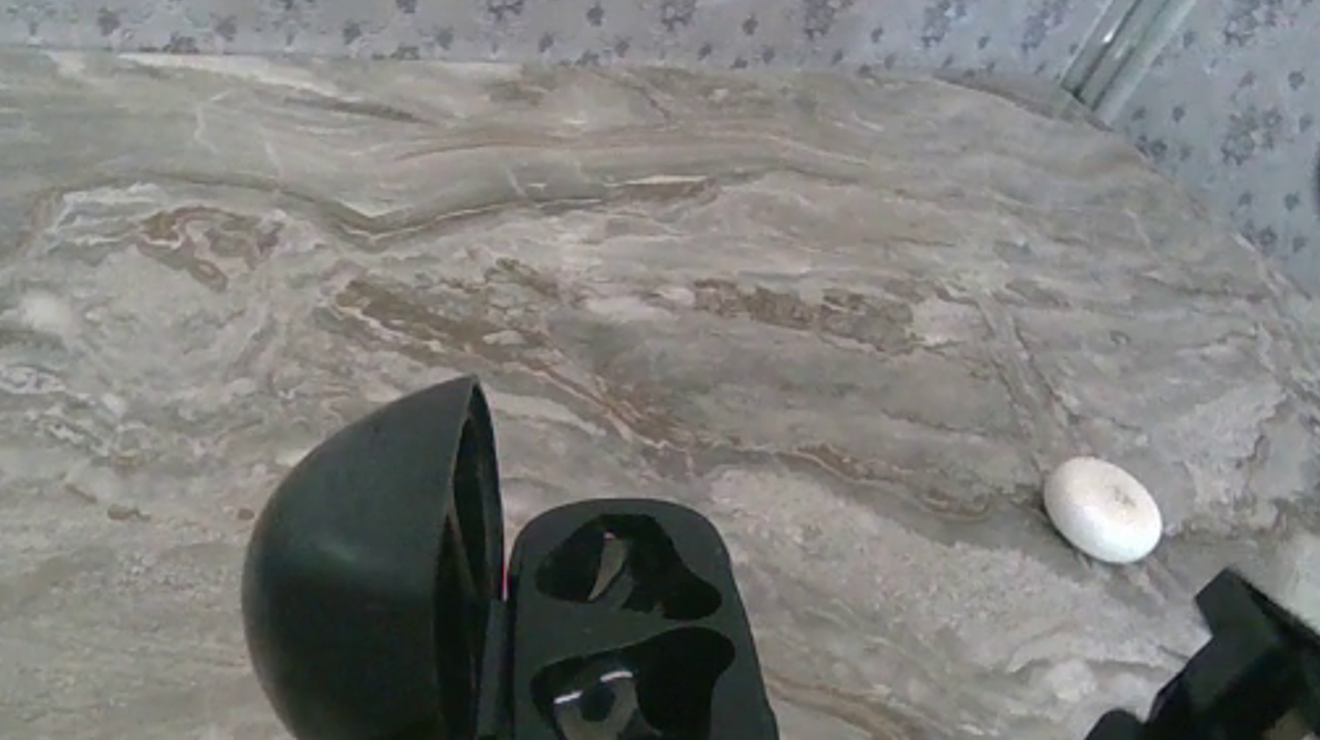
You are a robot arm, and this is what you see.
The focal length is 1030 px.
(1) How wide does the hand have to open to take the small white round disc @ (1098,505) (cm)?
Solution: 4.8 centimetres
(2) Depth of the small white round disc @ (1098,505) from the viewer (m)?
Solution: 0.419 metres
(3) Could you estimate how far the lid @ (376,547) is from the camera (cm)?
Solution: 6.8 centimetres
